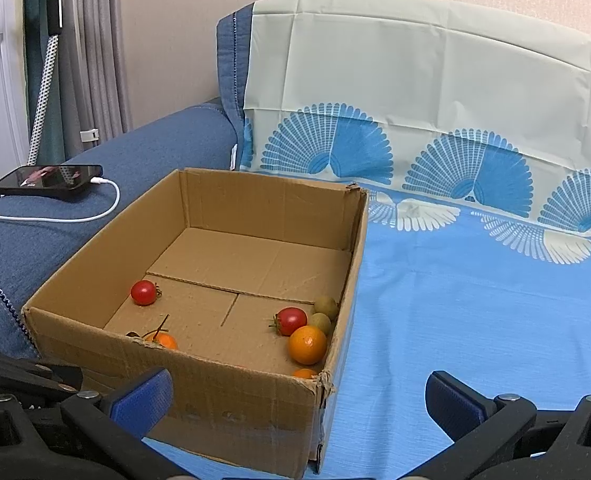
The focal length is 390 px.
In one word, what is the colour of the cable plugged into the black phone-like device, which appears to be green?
White
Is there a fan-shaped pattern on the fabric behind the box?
Yes, there is.
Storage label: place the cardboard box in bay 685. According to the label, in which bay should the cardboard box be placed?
Bay 685
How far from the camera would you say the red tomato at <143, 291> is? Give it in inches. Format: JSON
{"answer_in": 17.8}
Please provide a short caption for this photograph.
Small round produce in a cardboard box
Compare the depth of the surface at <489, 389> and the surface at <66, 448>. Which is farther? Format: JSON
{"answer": "surface at <489, 389>"}
